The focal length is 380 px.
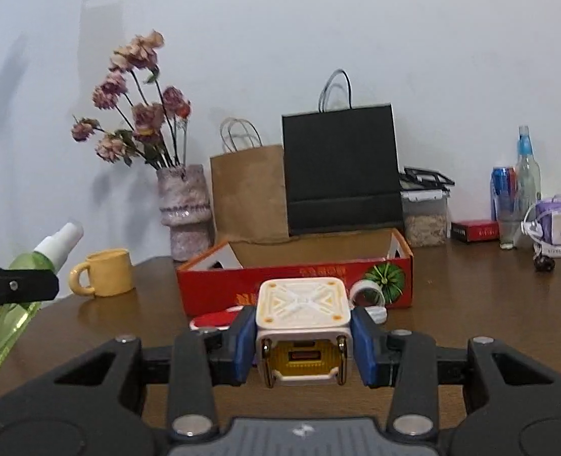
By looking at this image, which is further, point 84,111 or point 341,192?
point 84,111

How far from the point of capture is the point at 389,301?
1.575 feet

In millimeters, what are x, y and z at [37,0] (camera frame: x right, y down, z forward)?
(-1014, -918, 1085)

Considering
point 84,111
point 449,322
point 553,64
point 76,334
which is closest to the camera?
point 449,322

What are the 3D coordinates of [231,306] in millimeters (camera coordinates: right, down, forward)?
(-70, 110, 523)

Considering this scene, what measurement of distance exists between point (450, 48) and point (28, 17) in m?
1.566

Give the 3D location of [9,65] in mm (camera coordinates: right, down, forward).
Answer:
(-1147, -667, 1158)

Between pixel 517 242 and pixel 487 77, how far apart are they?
1.443 feet

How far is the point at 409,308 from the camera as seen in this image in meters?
0.474

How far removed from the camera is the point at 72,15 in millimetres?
1055

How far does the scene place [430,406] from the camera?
2.39 inches

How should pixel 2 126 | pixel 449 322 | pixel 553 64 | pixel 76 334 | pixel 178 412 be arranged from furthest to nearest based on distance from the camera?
pixel 2 126 → pixel 553 64 → pixel 76 334 → pixel 449 322 → pixel 178 412

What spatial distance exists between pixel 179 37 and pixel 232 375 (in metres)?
1.097

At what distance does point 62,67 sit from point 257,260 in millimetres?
1031

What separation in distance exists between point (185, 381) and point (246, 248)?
2.220 feet

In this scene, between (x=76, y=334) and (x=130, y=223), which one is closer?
(x=76, y=334)

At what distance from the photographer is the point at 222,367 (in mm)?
95

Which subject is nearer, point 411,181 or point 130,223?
point 411,181

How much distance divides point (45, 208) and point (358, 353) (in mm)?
1403

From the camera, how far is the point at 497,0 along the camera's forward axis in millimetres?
747

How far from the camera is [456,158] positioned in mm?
855

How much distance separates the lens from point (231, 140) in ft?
3.218

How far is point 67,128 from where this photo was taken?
3.662ft
